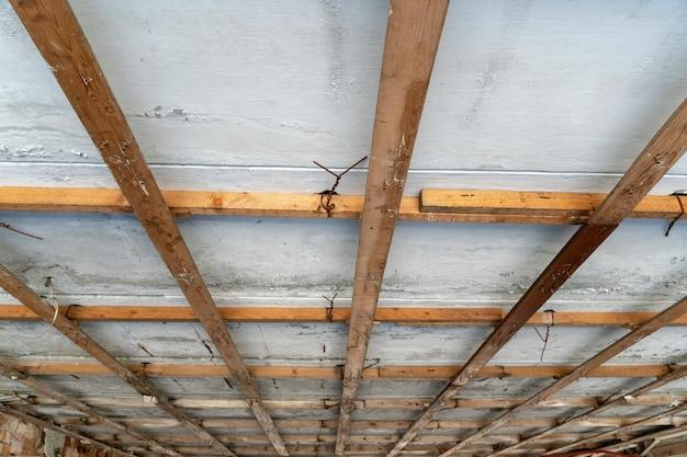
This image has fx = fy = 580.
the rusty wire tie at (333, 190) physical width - 0.09 m
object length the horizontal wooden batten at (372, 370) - 2.65 m
